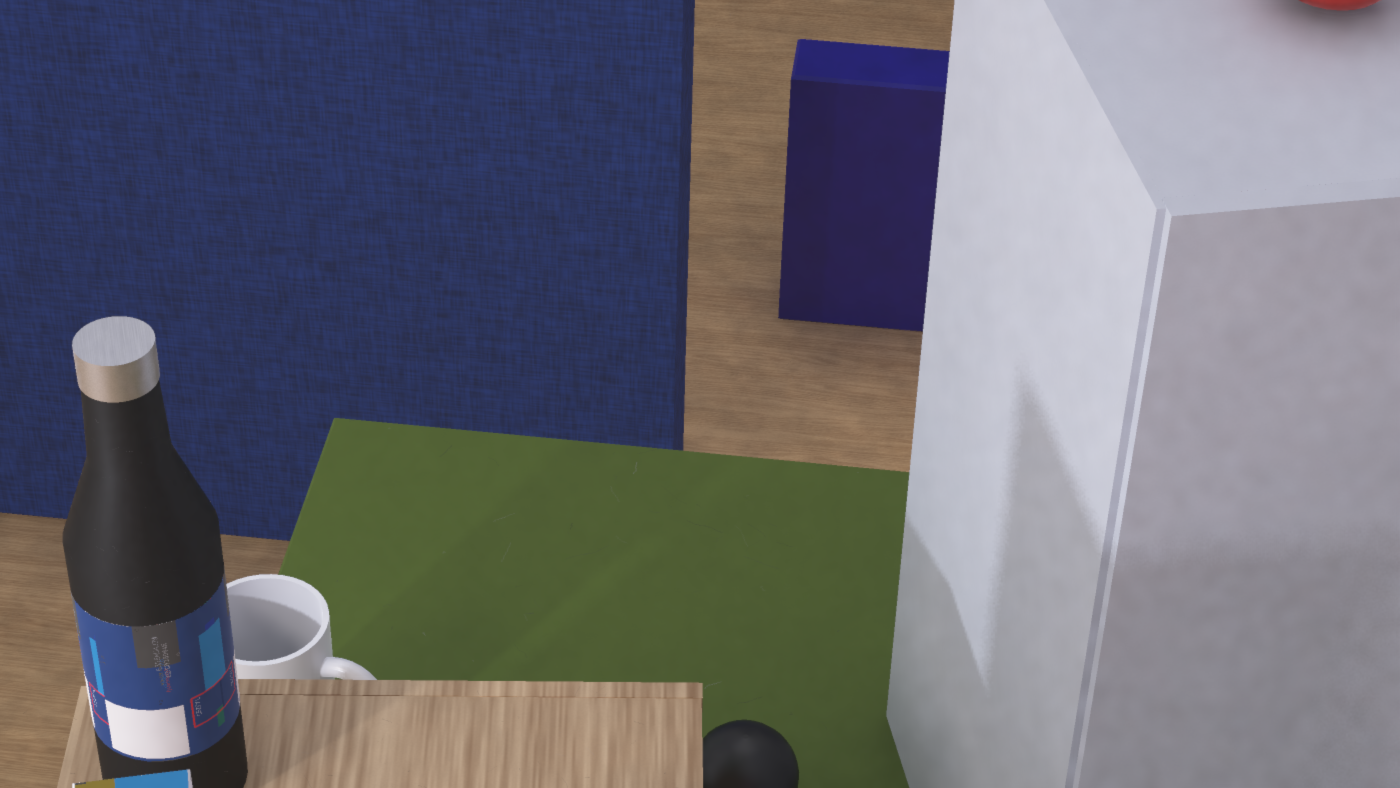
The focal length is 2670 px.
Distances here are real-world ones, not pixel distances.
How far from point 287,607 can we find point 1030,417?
17.51 inches

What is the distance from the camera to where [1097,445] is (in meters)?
1.021

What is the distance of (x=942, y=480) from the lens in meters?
1.271

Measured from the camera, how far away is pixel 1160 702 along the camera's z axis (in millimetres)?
1079

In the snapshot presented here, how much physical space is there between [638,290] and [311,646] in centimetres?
135.8

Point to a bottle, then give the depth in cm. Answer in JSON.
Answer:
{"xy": [148, 577], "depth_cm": 101.7}

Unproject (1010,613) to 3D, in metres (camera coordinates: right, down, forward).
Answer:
(0.136, 0.096, 1.171)

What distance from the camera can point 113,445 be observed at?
3.258ft

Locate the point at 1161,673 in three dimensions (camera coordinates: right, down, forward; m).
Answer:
(0.185, 0.112, 1.068)

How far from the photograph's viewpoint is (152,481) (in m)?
1.007

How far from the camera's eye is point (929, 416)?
128.5 cm

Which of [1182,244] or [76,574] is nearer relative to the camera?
[1182,244]

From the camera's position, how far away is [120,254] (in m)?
2.700

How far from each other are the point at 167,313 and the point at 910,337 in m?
0.943

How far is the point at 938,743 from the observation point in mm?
1330

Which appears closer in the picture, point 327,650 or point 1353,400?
point 1353,400

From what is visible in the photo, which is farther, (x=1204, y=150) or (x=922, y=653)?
(x=922, y=653)

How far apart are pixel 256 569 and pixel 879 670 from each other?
60.22 inches
